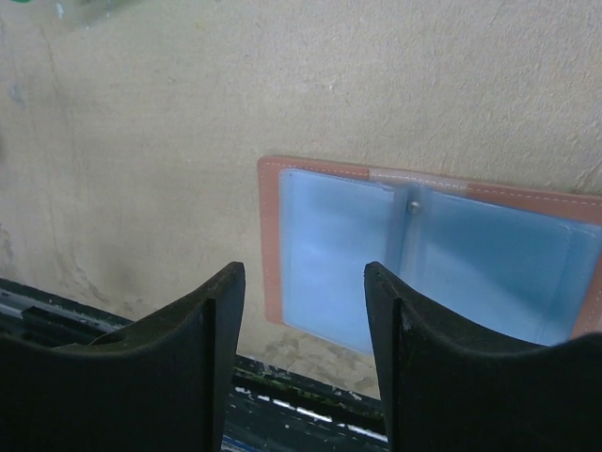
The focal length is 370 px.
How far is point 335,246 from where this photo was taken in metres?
0.183

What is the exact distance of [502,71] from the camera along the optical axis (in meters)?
0.136

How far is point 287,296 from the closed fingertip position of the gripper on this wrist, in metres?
0.068

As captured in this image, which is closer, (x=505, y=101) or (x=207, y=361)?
(x=207, y=361)

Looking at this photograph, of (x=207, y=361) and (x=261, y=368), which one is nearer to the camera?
(x=207, y=361)

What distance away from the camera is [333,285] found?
0.632 ft

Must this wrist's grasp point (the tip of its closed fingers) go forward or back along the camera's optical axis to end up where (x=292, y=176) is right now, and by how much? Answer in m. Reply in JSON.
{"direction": "forward", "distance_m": 0.037}

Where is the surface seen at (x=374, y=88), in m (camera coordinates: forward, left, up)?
(0.158, -0.029, 0.061)

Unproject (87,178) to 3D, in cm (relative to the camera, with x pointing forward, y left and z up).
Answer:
(26.3, 15.8, 3.8)

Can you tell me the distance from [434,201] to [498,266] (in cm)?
4.0

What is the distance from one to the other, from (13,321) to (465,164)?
469 mm

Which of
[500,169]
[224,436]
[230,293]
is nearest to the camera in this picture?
[230,293]

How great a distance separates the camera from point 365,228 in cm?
17.2

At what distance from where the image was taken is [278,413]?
0.866 ft

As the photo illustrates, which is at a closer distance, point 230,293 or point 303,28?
point 230,293

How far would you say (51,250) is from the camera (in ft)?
1.055

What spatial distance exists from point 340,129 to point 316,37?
41 millimetres

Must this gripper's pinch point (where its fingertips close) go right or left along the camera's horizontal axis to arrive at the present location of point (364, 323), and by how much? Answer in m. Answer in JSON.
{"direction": "right", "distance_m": 0.031}

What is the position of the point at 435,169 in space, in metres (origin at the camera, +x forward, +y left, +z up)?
(0.159, -0.056, 0.026)

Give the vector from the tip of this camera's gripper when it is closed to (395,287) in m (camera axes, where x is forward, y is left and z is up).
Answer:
(-0.037, -0.028, -0.001)

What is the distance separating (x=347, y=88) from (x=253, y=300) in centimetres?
14.1

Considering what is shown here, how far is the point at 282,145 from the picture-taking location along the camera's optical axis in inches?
7.35

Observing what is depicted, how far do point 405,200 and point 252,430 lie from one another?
22.5 centimetres

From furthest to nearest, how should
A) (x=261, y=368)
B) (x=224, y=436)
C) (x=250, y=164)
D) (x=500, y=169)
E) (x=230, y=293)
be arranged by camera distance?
(x=224, y=436) → (x=261, y=368) → (x=250, y=164) → (x=500, y=169) → (x=230, y=293)

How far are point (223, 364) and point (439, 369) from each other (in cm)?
6.8

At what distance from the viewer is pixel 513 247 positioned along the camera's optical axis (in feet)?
0.506

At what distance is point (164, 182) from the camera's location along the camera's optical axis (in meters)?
0.231
